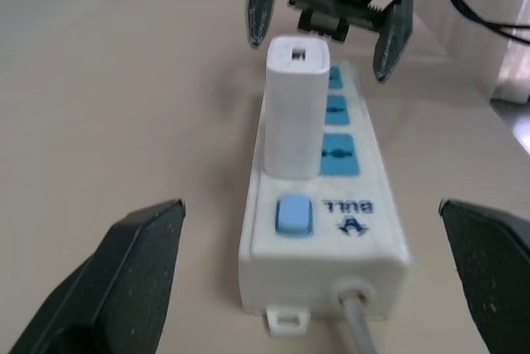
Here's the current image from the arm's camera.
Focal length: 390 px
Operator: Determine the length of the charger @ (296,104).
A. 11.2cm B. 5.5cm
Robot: B. 5.5cm
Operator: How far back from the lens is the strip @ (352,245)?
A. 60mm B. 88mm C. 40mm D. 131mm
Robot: D. 131mm
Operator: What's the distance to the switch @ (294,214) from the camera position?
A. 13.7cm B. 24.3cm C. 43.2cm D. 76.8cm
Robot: A. 13.7cm
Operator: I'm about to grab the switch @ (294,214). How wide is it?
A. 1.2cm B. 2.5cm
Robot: A. 1.2cm
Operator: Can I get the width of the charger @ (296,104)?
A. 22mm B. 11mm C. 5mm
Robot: A. 22mm
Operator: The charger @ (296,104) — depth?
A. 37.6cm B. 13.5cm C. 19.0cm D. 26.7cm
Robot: B. 13.5cm
